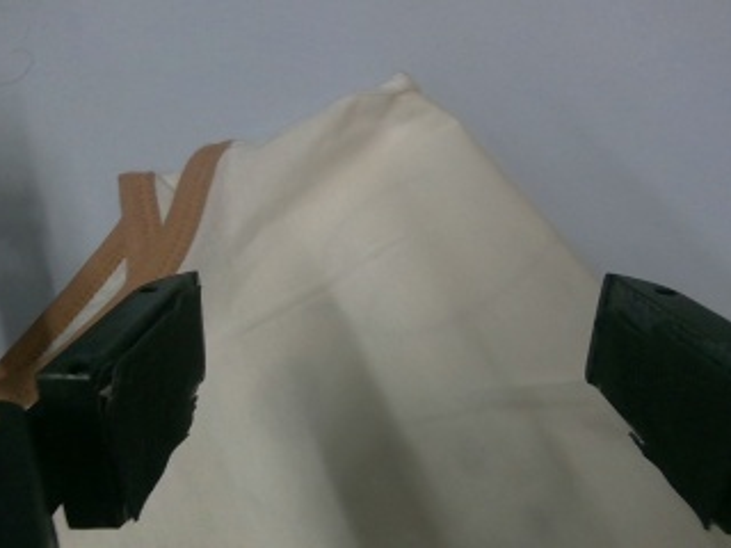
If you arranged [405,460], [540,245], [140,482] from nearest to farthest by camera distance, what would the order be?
[140,482] → [405,460] → [540,245]

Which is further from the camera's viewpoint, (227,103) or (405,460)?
(227,103)

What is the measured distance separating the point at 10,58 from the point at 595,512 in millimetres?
280

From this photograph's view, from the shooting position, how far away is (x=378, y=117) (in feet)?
0.597

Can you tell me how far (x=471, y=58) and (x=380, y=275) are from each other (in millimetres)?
99

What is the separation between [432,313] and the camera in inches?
5.84

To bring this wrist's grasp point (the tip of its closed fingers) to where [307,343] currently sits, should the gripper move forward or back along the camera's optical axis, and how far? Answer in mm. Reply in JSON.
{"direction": "forward", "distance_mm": 34}

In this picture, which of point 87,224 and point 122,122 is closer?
point 87,224

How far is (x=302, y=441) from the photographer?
135 mm

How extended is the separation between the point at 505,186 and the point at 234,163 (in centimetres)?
9.5

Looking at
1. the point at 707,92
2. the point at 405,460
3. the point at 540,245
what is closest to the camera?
the point at 405,460

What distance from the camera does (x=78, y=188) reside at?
0.179m

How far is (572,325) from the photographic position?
0.472ft

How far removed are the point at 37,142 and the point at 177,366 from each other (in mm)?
160

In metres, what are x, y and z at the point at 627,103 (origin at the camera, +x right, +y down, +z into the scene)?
(0.092, -0.060, 0.177)

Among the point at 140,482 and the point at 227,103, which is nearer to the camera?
the point at 140,482

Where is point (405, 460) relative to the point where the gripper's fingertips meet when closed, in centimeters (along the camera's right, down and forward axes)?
(0.6, 4.3, 1.9)

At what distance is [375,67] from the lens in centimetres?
19.4

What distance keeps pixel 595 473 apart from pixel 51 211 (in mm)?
193

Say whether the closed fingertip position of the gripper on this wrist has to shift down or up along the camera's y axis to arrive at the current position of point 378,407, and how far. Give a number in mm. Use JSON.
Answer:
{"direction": "down", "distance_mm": 31}

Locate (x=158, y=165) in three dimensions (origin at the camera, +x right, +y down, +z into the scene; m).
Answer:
(-0.077, -0.040, 0.181)

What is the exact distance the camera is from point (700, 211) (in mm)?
157

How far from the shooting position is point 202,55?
0.670 feet

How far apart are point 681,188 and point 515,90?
0.065 m

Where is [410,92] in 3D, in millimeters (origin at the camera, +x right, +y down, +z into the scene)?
(17, -68, 186)

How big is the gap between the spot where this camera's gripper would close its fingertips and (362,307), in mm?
39

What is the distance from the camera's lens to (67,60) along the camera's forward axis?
21.0 centimetres
